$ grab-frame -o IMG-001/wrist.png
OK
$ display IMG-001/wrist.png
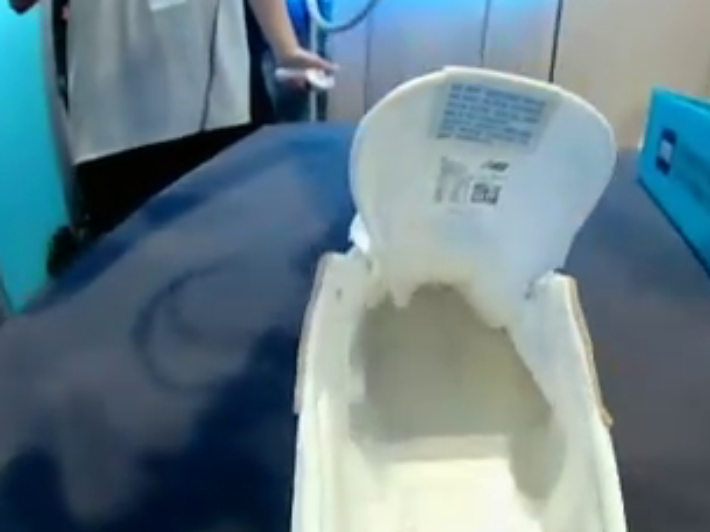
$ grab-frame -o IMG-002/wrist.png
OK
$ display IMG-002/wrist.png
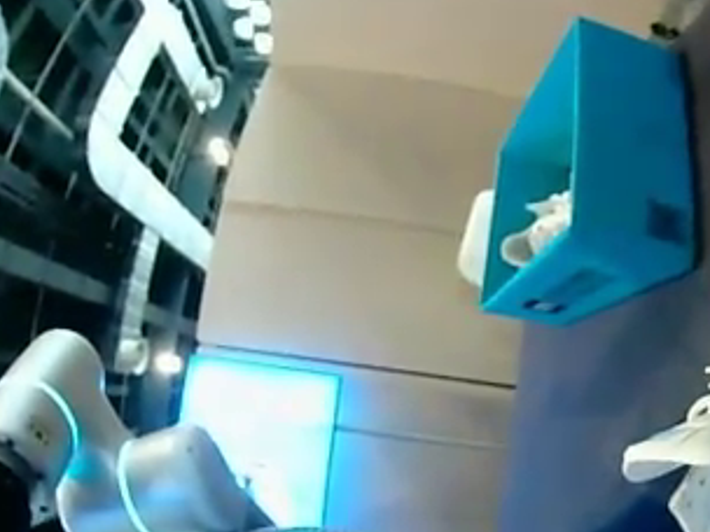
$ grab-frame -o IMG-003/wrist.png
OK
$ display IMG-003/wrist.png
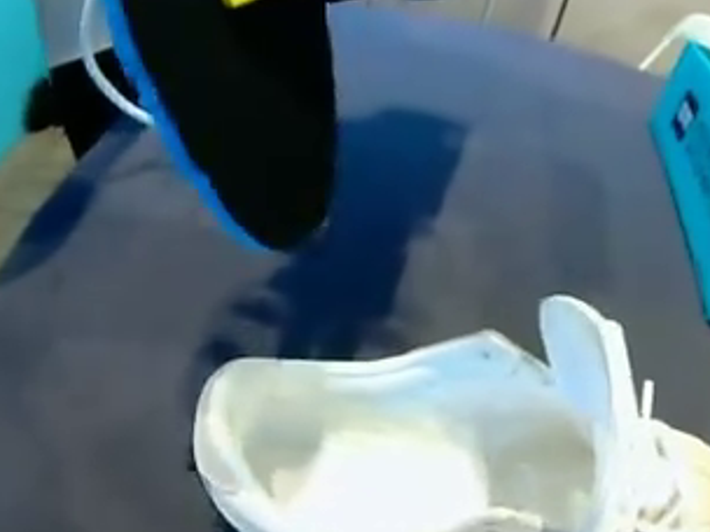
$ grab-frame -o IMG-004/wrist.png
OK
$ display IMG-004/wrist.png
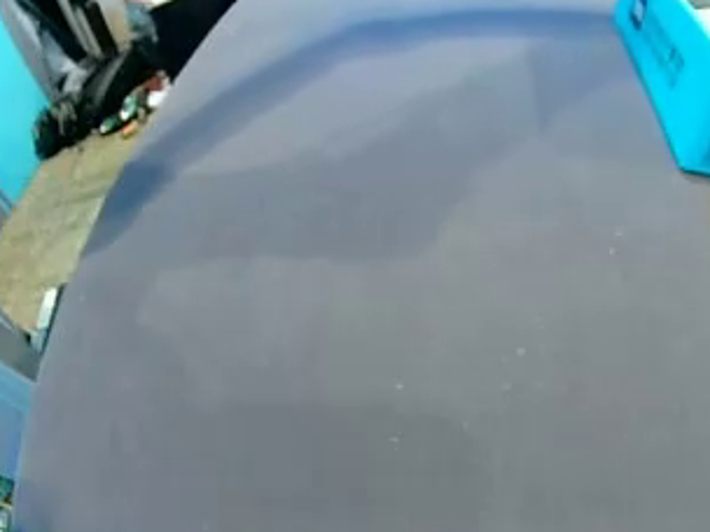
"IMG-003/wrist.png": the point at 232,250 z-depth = 38 centimeters
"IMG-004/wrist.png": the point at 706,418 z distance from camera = 27 centimeters
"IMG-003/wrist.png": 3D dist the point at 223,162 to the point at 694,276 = 43 centimeters
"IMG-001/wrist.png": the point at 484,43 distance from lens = 176 centimeters
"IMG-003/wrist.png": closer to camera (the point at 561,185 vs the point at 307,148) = The point at 307,148
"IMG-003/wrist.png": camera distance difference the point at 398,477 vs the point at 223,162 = 11 centimeters
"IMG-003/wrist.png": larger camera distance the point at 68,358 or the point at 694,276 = The point at 694,276
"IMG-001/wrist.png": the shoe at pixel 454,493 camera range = 17 centimeters
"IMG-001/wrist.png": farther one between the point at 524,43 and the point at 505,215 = The point at 524,43
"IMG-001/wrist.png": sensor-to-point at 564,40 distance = 166 centimeters
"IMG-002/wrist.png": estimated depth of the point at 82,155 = 410 centimeters
